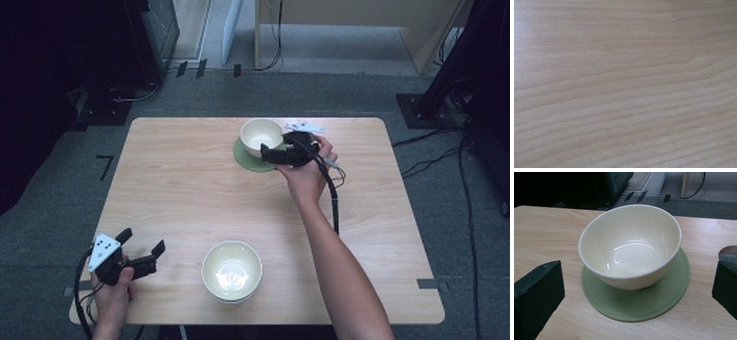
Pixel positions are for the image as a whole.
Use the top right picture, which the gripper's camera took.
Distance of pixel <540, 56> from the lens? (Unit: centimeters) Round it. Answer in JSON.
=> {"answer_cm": 21}
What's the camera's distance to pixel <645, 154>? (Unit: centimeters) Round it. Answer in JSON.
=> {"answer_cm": 18}
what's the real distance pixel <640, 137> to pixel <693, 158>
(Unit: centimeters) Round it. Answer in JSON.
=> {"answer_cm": 3}
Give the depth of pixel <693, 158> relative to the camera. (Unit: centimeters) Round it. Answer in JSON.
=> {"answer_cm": 19}
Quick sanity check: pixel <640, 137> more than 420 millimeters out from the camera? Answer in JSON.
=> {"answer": false}
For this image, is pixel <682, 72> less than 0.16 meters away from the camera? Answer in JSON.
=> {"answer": false}
